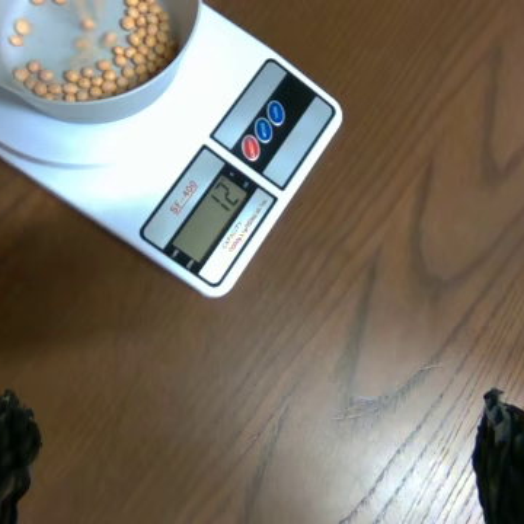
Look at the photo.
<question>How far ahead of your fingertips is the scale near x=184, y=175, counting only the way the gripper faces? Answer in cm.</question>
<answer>Approx. 20.1 centimetres.</answer>
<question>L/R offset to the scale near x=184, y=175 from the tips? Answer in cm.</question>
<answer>4.4 centimetres left.</answer>
